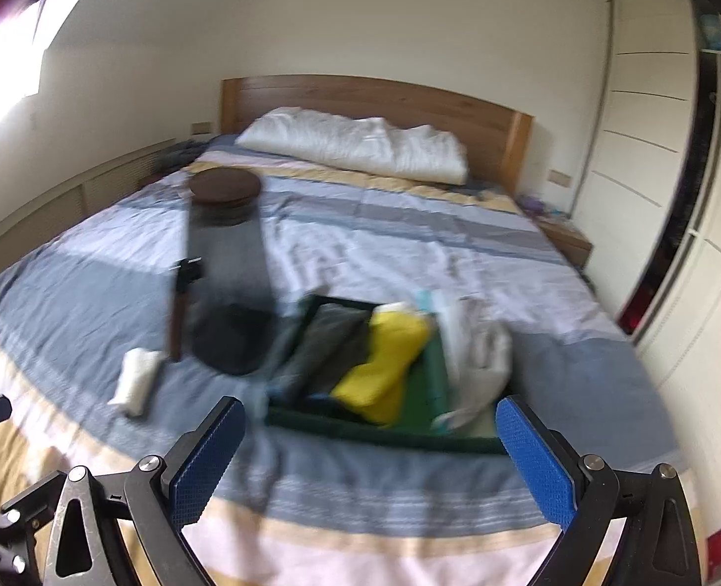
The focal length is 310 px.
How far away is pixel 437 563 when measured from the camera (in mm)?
207

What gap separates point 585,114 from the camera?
4.437ft

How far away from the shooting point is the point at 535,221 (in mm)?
1522

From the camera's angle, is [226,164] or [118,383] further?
[226,164]

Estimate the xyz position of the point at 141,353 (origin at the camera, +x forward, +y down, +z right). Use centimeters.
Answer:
(34.2, 7.5, -29.6)

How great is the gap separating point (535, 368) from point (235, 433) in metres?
0.48

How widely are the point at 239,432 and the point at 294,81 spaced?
191.0 centimetres

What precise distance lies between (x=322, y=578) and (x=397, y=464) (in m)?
0.15

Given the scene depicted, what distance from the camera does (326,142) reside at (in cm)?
127.7

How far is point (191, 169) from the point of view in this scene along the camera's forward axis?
1248mm

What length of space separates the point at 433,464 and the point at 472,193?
1.27 meters

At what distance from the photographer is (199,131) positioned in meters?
1.72

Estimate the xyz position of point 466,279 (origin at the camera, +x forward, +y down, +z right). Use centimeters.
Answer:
(66.1, -3.2, 23.0)

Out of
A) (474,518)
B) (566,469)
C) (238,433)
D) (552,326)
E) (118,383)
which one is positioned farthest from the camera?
(552,326)

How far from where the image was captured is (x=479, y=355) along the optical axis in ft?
1.36

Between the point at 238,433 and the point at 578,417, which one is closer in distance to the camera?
the point at 238,433

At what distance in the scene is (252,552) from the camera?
0.646 feet
